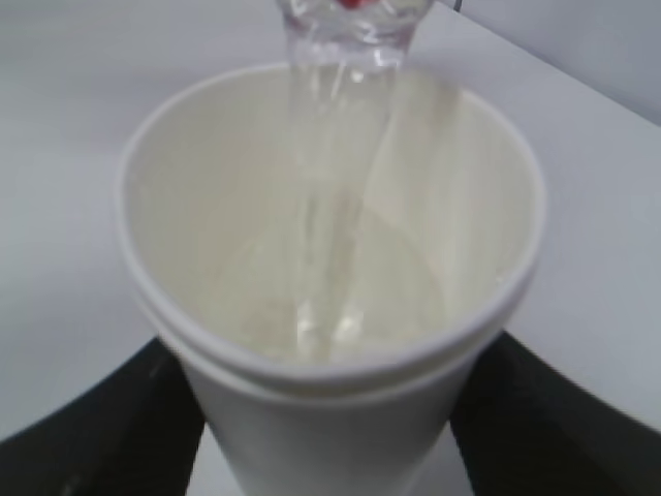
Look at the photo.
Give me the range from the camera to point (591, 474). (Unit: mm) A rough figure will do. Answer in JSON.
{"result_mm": 60}
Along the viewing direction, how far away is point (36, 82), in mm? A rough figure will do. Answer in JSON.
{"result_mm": 329}
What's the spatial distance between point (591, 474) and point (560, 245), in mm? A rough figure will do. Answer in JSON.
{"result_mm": 220}
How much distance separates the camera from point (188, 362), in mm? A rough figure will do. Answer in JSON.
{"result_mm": 97}
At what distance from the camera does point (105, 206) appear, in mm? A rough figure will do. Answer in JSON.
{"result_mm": 254}
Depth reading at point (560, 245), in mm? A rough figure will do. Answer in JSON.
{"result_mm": 261}
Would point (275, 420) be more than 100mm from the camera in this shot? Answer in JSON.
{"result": false}
